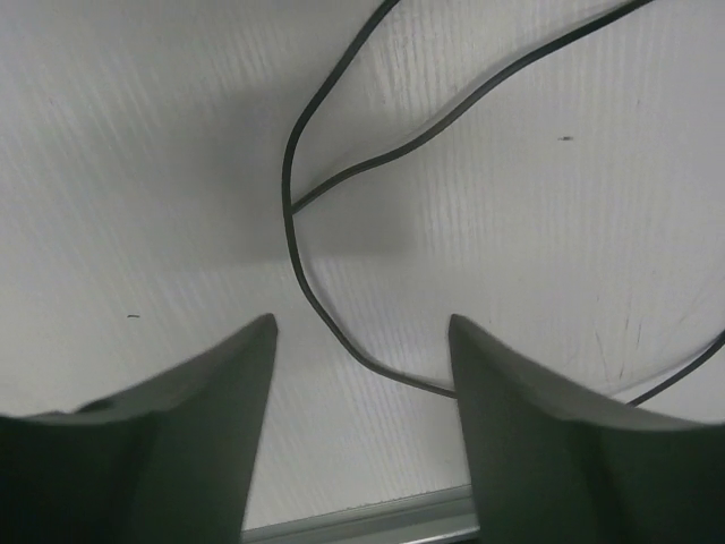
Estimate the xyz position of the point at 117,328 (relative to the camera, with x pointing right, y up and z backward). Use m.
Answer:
(-0.106, -0.021, -0.188)

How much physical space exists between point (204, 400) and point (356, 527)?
219 millimetres

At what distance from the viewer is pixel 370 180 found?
16.8cm

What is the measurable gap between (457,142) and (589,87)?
51 mm

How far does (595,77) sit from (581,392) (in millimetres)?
126

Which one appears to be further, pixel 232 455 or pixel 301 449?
pixel 301 449

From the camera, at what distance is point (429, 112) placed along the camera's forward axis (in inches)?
6.23

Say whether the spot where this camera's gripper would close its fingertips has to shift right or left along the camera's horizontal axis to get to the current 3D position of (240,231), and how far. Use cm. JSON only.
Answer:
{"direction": "left", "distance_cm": 4.7}

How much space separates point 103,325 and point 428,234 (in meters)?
0.142

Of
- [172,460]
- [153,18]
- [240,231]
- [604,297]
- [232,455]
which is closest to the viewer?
[172,460]

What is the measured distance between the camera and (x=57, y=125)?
15.1cm

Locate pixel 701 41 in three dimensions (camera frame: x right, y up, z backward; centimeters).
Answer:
(11.9, 8.3, -15.4)

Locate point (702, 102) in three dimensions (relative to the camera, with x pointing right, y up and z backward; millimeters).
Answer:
(127, 65, -163)

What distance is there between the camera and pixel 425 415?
0.729ft

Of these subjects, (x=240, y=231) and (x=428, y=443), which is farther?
(x=428, y=443)

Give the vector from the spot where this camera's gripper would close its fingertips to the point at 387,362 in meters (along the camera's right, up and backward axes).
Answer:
(0.013, -0.022, -0.056)

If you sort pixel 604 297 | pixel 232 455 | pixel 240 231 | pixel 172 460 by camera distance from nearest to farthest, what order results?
pixel 172 460
pixel 232 455
pixel 240 231
pixel 604 297

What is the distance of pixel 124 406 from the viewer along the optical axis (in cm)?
7.5

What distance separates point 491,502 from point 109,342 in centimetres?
16.8

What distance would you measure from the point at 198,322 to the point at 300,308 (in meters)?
0.044

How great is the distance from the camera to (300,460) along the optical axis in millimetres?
230

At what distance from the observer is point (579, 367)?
216 mm

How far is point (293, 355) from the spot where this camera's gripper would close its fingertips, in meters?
0.062

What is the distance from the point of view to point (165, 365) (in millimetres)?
198

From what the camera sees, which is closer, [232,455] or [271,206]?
[232,455]

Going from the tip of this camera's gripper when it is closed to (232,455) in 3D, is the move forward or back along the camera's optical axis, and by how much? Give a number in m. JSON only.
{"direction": "back", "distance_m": 0.047}

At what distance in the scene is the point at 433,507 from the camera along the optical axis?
0.256 m
